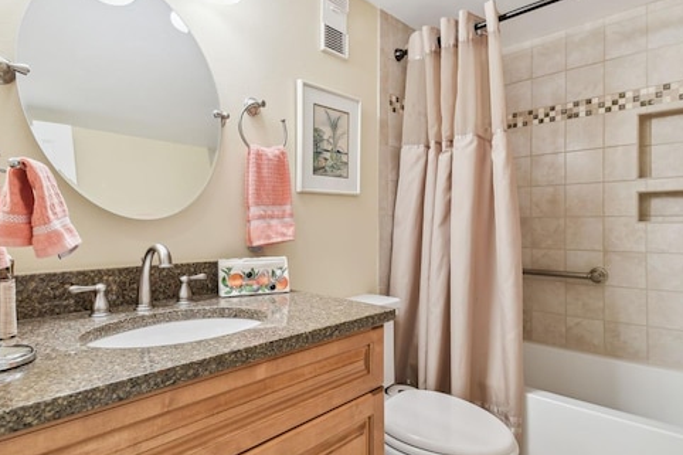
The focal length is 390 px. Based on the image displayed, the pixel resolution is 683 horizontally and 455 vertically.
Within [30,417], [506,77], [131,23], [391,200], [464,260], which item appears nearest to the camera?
[30,417]

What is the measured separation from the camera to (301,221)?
156cm

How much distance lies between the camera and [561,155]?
83.4 inches

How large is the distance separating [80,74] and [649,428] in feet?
6.58

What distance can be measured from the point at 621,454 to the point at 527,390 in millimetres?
343

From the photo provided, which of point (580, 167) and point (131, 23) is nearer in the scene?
point (131, 23)

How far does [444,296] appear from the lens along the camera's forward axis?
1.71m

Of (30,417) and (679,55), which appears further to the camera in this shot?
(679,55)

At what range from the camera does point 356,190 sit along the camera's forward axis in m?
1.76

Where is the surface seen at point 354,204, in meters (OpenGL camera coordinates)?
(0.06, 0.10, -1.79)

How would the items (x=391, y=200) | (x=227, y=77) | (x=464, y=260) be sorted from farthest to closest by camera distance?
(x=391, y=200), (x=464, y=260), (x=227, y=77)

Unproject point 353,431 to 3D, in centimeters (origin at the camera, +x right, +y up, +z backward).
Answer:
(3, -49, -92)

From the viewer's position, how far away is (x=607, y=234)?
196 cm

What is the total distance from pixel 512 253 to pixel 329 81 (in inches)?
40.9

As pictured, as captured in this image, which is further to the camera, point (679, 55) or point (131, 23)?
point (679, 55)

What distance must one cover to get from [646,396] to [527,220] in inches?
39.9

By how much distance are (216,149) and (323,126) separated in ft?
1.66

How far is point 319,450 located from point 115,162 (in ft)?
3.04

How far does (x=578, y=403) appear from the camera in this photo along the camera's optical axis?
1402 millimetres

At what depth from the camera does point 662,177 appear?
1812mm

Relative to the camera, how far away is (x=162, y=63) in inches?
47.5

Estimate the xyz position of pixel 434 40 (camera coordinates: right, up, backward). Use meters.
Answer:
(0.44, 0.87, -1.84)

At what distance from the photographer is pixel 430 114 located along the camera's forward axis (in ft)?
5.95
